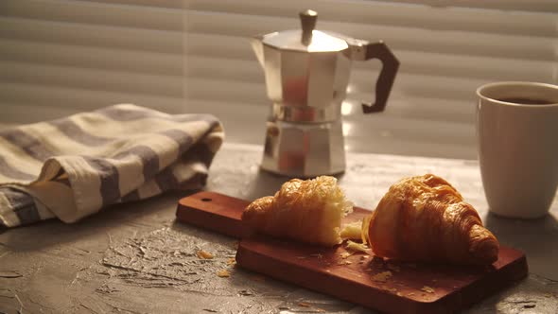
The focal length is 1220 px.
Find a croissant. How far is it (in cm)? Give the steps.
Location: (429, 225)
Opposite edges: (374, 211), (498, 244)
Apparent size = √((498 - 374)² + (244 - 211)²) = 128 px
Actual size ≈ 9.5 cm
Depth = focal length × actual size / apparent size = 1220 × 9.5 / 128 = 90.5 cm
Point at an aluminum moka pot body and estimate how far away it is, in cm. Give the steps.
Location: (312, 95)
Opposite edges: (293, 175), (316, 14)
Apparent size = √((316 - 293)² + (175 - 14)²) = 163 px
Actual size ≈ 14.7 cm
Depth = focal length × actual size / apparent size = 1220 × 14.7 / 163 = 110.0 cm
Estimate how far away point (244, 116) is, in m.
1.38
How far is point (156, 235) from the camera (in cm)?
98.9
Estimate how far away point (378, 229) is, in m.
0.90
